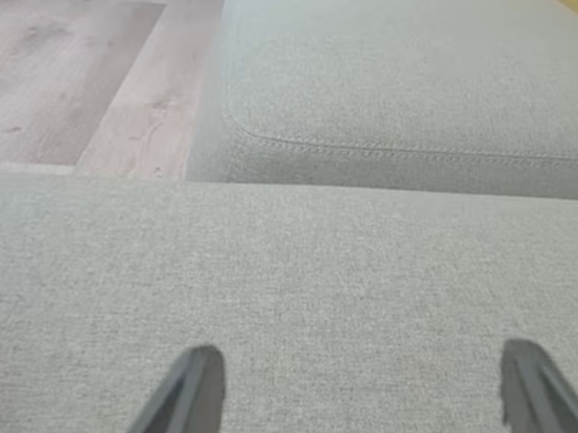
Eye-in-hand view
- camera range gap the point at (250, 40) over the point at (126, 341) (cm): 52.4
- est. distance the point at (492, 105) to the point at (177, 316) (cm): 45.2
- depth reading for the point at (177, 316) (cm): 30.9
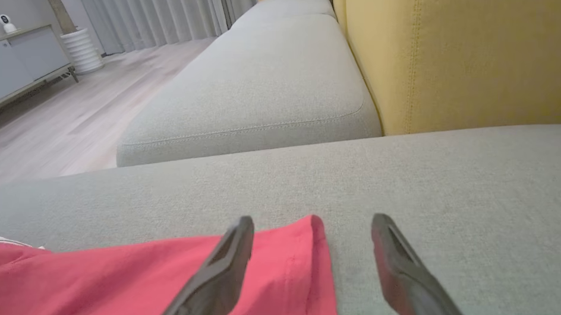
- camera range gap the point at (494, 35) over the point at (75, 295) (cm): 17.9
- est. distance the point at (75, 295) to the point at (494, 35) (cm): 55.7
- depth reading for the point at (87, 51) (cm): 314.9
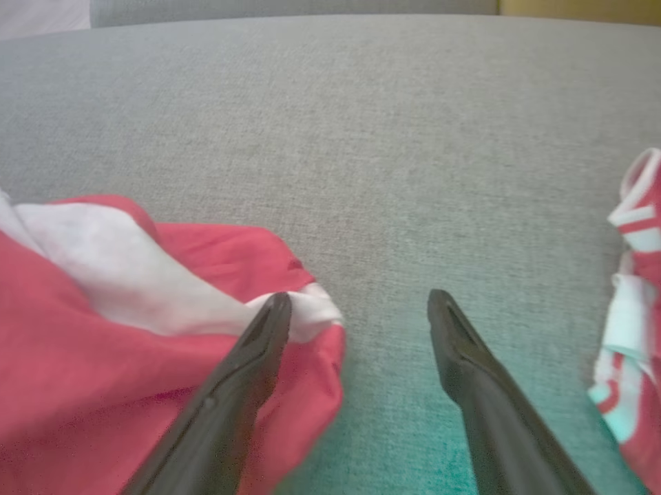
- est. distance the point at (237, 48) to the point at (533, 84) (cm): 19.9
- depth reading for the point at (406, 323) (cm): 12.4
